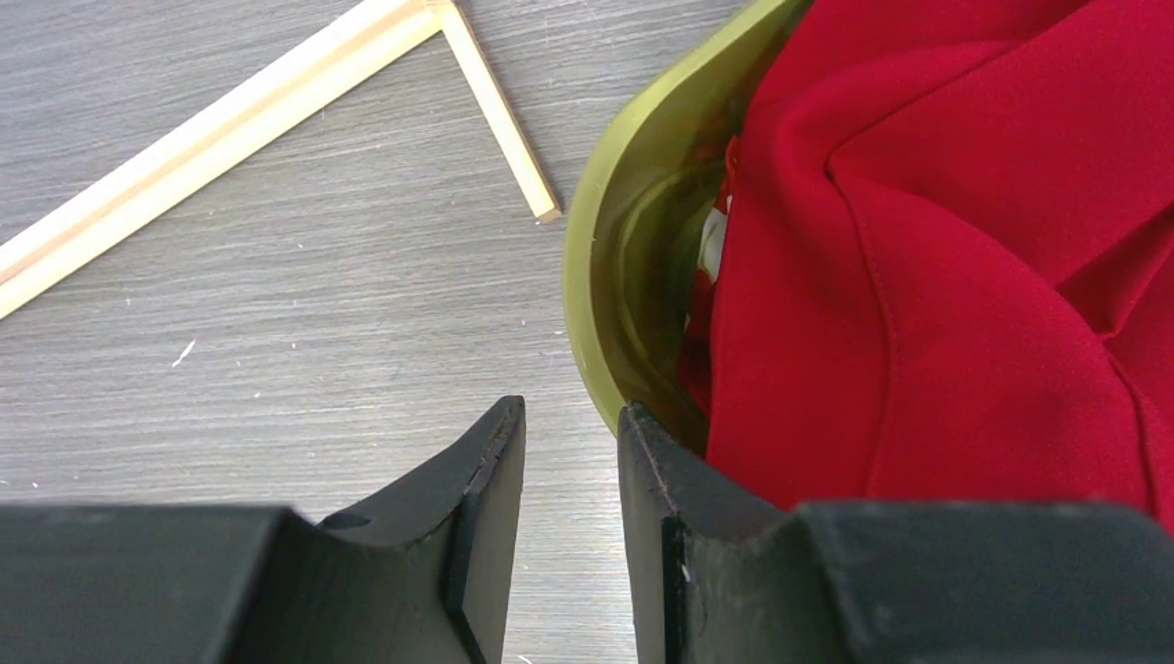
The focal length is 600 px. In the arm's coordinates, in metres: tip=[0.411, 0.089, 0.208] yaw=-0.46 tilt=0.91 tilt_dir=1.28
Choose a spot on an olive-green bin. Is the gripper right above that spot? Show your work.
Olive-green bin: pixel (633, 284)
Going straight down, the gripper lands at: (586, 402)
Gap right in the picture ≈ 0.008 m
Gap up in the picture ≈ 0.040 m
Picture right, in the arm's axes = (cos(yaw), sin(yaw)) = (cos(-0.46), sin(-0.46)) = (0.896, -0.444)
Picture up, in the arm's axes = (-sin(yaw), cos(yaw)) = (0.444, 0.896)
Move = gap right × picture right + gap up × picture up = 0.008 × (0.896, -0.444) + 0.040 × (0.444, 0.896) = (0.025, 0.032) m
New position = tip + move = (0.411, 0.089) + (0.025, 0.032) = (0.436, 0.121) m
Distance to move = √(0.025² + 0.032²) = 0.041 m
Lined up (within 0.02 m)? 0.041 ≥ 0.02, so no
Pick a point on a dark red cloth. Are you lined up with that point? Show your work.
Dark red cloth: pixel (943, 307)
Going straight down, the gripper lands at: (586, 402)
Gap right in the picture ≈ 0.082 m
Gap up in the picture ≈ 0.025 m
Picture right, in the arm's axes = (cos(yaw), sin(yaw)) = (cos(-0.46), sin(-0.46)) = (0.896, -0.444)
Picture up, in the arm's axes = (-sin(yaw), cos(yaw)) = (0.444, 0.896)
Move = gap right × picture right + gap up × picture up = 0.082 × (0.896, -0.444) + 0.025 × (0.444, 0.896) = (0.085, -0.014) m
New position = tip + move = (0.411, 0.089) + (0.085, -0.014) = (0.496, 0.075) m
Distance to move = √(0.085² + (-0.014)²) = 0.086 m
Lined up (within 0.02 m)? 0.086 ≥ 0.02, so no
